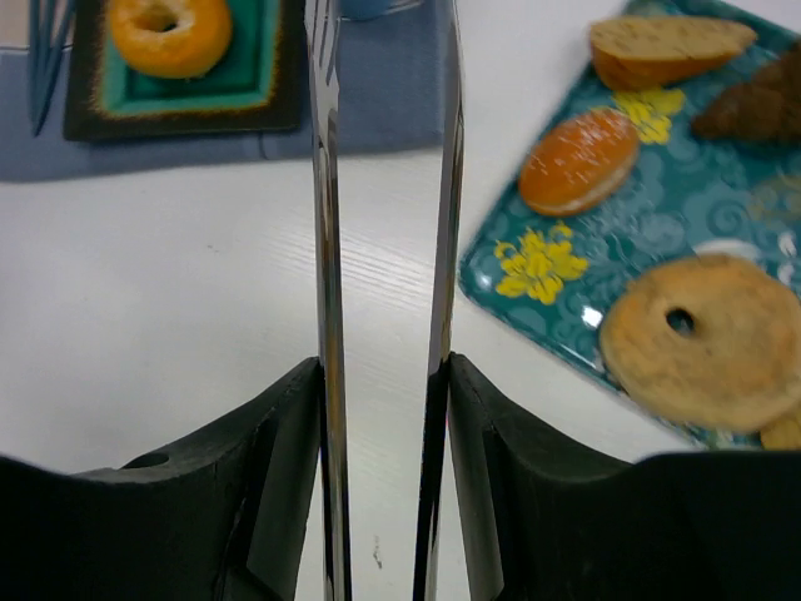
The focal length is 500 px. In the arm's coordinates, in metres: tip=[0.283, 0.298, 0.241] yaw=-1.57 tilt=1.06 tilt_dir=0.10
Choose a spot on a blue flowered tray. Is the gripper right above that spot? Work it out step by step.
Blue flowered tray: at (546, 274)
Where the gripper would land: (451, 382)
Offset right in the image ≈ 0.069 m
Offset up in the image ≈ 0.073 m
Image right, in the arm's axes = (cos(yaw), sin(yaw)) = (cos(-1.57), sin(-1.57)) = (0.001, -1.000)
Image up, in the arm's axes = (-sin(yaw), cos(yaw)) = (1.000, 0.001)
Move = offset right × image right + offset up × image up = 0.069 × (0.001, -1.000) + 0.073 × (1.000, 0.001) = (0.073, -0.069) m
Goal = tip + move = (0.283, 0.298) + (0.073, -0.069) = (0.356, 0.229) m
Length of the move = √(0.073² + (-0.069)²) = 0.100 m
Lined up (within 0.02 m)? 0.100 ≥ 0.02, so no
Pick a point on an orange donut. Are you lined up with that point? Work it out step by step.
Orange donut: at (165, 38)
Where the gripper would land: (451, 382)
Offset right in the image ≈ -0.201 m
Offset up in the image ≈ 0.259 m
Image right, in the arm's axes = (cos(yaw), sin(yaw)) = (cos(-1.57), sin(-1.57)) = (0.001, -1.000)
Image up, in the arm's axes = (-sin(yaw), cos(yaw)) = (1.000, 0.001)
Move = offset right × image right + offset up × image up = -0.201 × (0.001, -1.000) + 0.259 × (1.000, 0.001) = (0.259, 0.201) m
Goal = tip + move = (0.283, 0.298) + (0.259, 0.201) = (0.542, 0.499) m
Length of the move = √(0.259² + 0.201²) = 0.328 m
Lined up (within 0.02 m)? 0.328 ≥ 0.02, so no
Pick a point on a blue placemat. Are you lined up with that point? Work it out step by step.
Blue placemat: at (391, 55)
Where the gripper would land: (451, 382)
Offset right in the image ≈ -0.035 m
Offset up in the image ≈ 0.245 m
Image right, in the arm's axes = (cos(yaw), sin(yaw)) = (cos(-1.57), sin(-1.57)) = (0.001, -1.000)
Image up, in the arm's axes = (-sin(yaw), cos(yaw)) = (1.000, 0.001)
Move = offset right × image right + offset up × image up = -0.035 × (0.001, -1.000) + 0.245 × (1.000, 0.001) = (0.245, 0.035) m
Goal = tip + move = (0.283, 0.298) + (0.245, 0.035) = (0.528, 0.333) m
Length of the move = √(0.245² + 0.035²) = 0.247 m
Lined up (within 0.02 m)? 0.247 ≥ 0.02, so no
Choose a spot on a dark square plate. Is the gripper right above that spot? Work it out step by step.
Dark square plate: at (248, 93)
Where the gripper would land: (451, 382)
Offset right in the image ≈ -0.149 m
Offset up in the image ≈ 0.227 m
Image right, in the arm's axes = (cos(yaw), sin(yaw)) = (cos(-1.57), sin(-1.57)) = (0.001, -1.000)
Image up, in the arm's axes = (-sin(yaw), cos(yaw)) = (1.000, 0.001)
Move = offset right × image right + offset up × image up = -0.149 × (0.001, -1.000) + 0.227 × (1.000, 0.001) = (0.227, 0.149) m
Goal = tip + move = (0.283, 0.298) + (0.227, 0.149) = (0.510, 0.447) m
Length of the move = √(0.227² + 0.149²) = 0.272 m
Lined up (within 0.02 m)? 0.272 ≥ 0.02, so no
